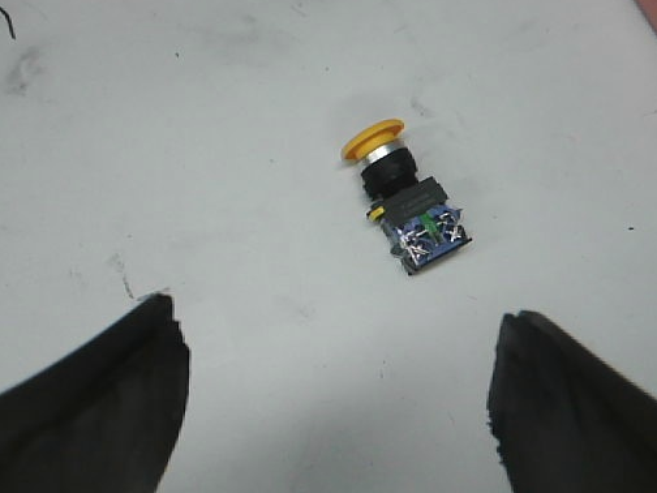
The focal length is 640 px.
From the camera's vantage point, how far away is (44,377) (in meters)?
0.086

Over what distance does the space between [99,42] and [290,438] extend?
24.3 centimetres

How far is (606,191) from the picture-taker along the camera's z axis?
35.3 centimetres

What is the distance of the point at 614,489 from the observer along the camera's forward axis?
79 millimetres

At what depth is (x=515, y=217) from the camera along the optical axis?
0.349 meters

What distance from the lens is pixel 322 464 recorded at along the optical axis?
1.031 ft

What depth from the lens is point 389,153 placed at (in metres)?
0.324

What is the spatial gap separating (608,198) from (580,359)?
0.948 feet

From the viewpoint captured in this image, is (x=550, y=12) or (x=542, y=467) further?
(x=550, y=12)

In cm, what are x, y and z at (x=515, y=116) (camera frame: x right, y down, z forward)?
(10.9, -7.5, 36.4)

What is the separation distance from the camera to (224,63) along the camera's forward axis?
0.367m

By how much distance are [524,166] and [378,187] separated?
0.301 ft

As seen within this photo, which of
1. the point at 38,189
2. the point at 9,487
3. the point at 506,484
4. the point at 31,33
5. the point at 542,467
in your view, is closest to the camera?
the point at 9,487

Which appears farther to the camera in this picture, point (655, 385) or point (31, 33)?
point (31, 33)

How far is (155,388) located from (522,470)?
0.196 feet

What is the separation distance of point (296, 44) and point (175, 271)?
0.149 metres

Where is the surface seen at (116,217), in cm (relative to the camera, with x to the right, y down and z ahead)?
(-11.1, -1.6, 34.1)

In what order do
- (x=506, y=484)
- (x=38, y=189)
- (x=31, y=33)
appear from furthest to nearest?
1. (x=31, y=33)
2. (x=38, y=189)
3. (x=506, y=484)

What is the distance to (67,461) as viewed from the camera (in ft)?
0.258

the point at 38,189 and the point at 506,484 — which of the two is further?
the point at 38,189

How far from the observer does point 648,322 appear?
33.5cm

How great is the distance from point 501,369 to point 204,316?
0.775 feet

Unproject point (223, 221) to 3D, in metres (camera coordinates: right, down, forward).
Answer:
(-0.056, -0.014, 0.342)
